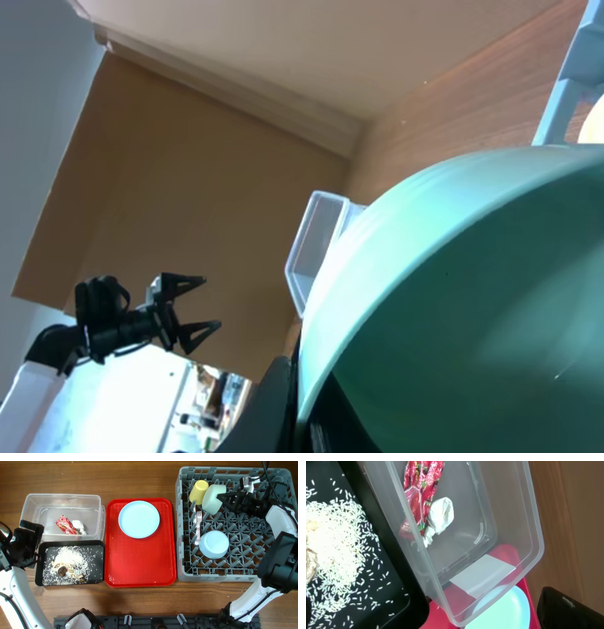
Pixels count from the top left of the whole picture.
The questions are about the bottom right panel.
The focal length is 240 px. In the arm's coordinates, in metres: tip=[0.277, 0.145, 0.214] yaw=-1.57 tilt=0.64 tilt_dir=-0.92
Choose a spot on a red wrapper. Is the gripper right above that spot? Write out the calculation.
Red wrapper: pixel (423, 474)
Where the gripper would land: (328, 527)
Offset right in the picture: about 0.122 m
Offset up in the picture: about 0.069 m
Picture right, in the arm's axes = (cos(yaw), sin(yaw)) = (cos(-1.57), sin(-1.57)) = (0.001, -1.000)
Picture up, in the arm's axes = (-sin(yaw), cos(yaw)) = (1.000, 0.001)
Move = offset right * picture right + offset up * picture up = 0.122 * (0.001, -1.000) + 0.069 * (1.000, 0.001) = (0.069, -0.122) m
New position = tip + move = (0.277, 0.145) + (0.069, -0.122) = (0.346, 0.023) m
Distance to move = sqrt(0.069^2 + (-0.122)^2) = 0.140 m
Lined up (within 0.02 m)? 0.140 >= 0.02, so no
